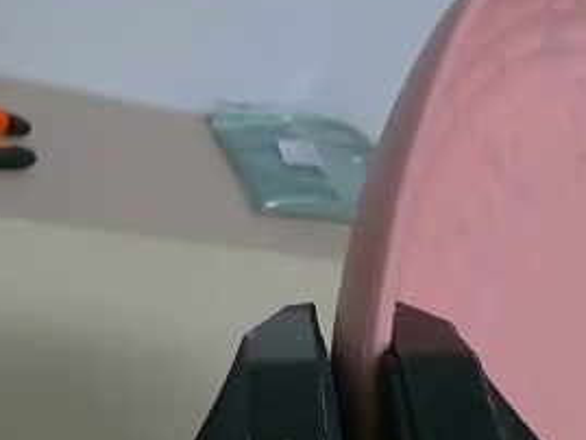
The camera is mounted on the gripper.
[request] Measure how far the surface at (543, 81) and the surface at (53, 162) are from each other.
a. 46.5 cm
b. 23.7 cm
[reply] a
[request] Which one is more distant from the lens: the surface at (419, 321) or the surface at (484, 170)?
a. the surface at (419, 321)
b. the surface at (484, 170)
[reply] b
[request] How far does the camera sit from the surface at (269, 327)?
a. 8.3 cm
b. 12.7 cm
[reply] a
